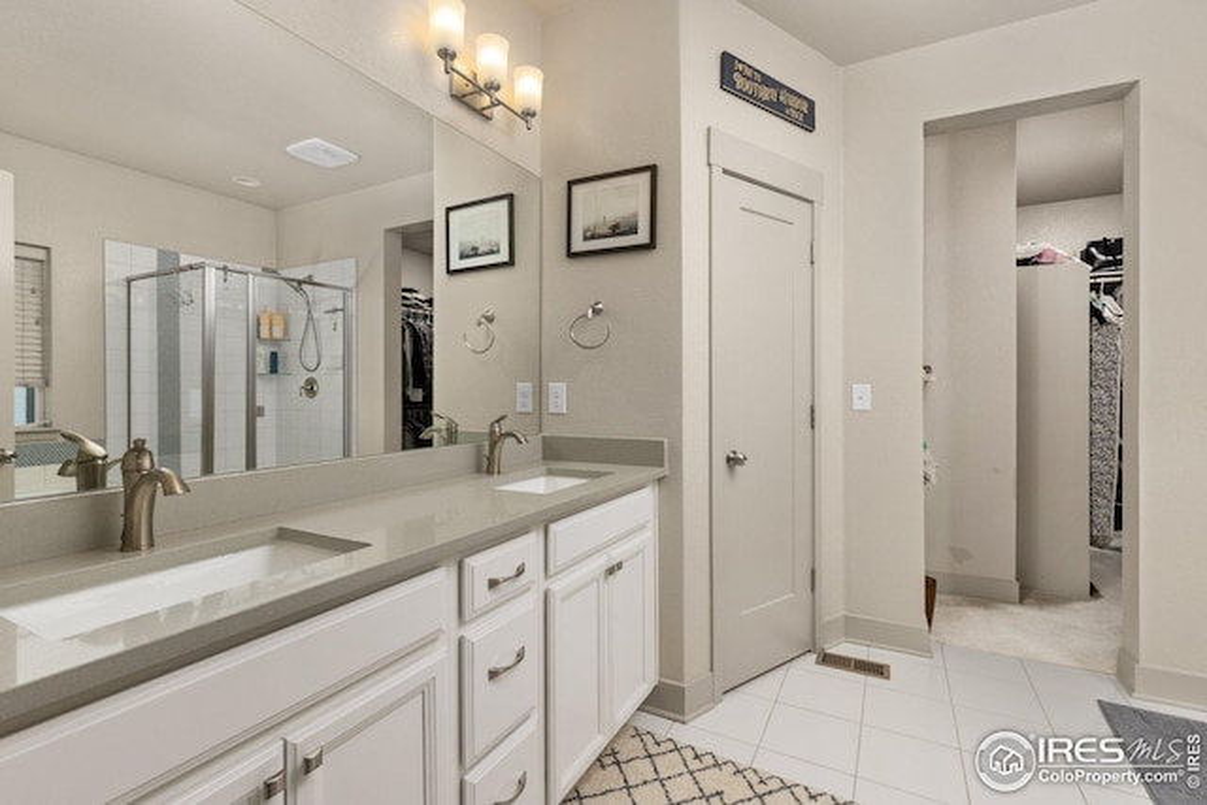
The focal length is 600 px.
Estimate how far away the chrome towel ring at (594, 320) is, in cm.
236.9
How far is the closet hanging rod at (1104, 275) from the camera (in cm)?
454.5
